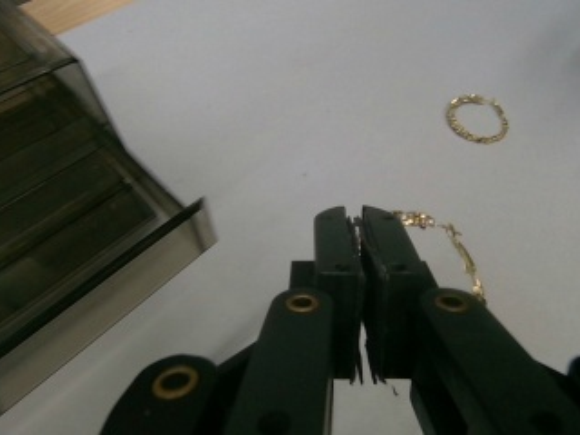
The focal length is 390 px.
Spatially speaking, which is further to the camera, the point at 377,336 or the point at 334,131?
the point at 334,131

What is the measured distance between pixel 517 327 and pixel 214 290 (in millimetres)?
158

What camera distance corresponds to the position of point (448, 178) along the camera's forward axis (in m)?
0.244

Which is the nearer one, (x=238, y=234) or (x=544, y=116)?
(x=238, y=234)

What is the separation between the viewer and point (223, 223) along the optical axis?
0.228 meters

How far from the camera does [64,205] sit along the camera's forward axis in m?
0.184

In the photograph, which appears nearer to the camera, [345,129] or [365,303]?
[365,303]

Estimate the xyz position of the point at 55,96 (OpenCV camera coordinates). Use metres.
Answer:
(-0.089, -0.046, 0.155)

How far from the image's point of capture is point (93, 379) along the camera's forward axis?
0.186 metres

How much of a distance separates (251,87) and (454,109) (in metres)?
0.146

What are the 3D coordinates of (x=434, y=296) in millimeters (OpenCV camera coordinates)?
(27, 15, 71)

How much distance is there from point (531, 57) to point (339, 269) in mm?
324

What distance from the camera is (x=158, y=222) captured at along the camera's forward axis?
0.746 ft

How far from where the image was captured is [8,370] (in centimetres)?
10.5

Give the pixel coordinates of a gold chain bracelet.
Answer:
(463, 254)

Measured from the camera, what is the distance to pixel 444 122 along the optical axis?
0.881 ft

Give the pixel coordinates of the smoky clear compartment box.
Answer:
(22, 202)

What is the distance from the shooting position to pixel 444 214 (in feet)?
0.756

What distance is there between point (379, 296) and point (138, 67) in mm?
283
